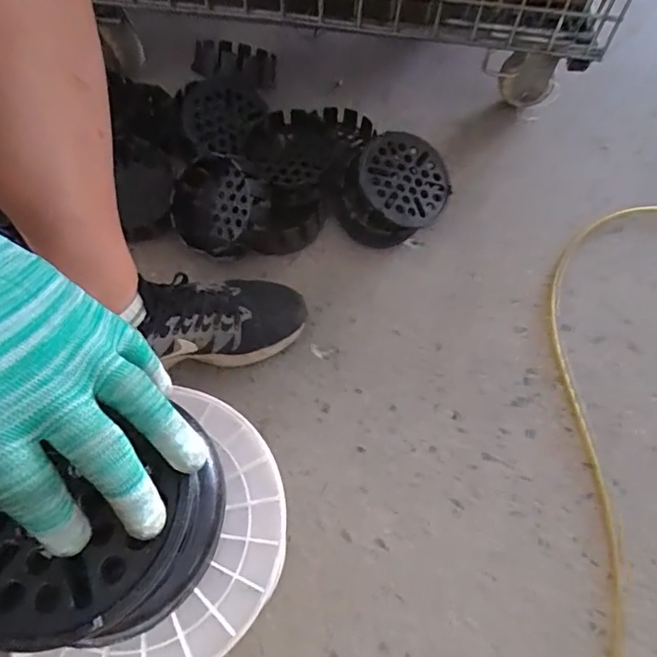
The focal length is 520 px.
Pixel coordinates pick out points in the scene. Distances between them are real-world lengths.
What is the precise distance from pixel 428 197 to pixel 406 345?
0.656 feet

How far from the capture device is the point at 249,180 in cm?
64.1

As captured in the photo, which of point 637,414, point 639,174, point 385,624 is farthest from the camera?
point 639,174

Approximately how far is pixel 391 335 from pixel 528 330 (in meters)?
0.173

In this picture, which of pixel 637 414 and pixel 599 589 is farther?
pixel 637 414

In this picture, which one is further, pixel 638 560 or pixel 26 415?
pixel 638 560

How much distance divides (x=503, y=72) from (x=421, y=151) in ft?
0.553

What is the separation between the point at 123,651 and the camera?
0.314m

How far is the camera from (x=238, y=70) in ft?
2.531

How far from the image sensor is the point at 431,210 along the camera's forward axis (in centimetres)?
68.5

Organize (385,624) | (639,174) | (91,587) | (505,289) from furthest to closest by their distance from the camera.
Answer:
(639,174), (505,289), (385,624), (91,587)

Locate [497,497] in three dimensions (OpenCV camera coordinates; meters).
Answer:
(0.186, 0.186, 0.568)

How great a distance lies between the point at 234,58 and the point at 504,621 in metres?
0.798

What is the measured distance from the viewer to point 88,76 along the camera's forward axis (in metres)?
0.388

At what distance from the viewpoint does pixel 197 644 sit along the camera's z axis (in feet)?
1.049

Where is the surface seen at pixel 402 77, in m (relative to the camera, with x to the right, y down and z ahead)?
(0.116, -0.391, 0.803)

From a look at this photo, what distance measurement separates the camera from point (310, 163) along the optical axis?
69.5 centimetres

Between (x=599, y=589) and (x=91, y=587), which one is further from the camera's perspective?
(x=599, y=589)

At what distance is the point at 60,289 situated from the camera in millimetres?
256

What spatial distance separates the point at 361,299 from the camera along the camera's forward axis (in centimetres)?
67.0

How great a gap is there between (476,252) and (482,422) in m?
0.237

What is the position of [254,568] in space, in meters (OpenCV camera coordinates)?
(-0.048, 0.156, 0.337)

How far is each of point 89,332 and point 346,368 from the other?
40.6 centimetres
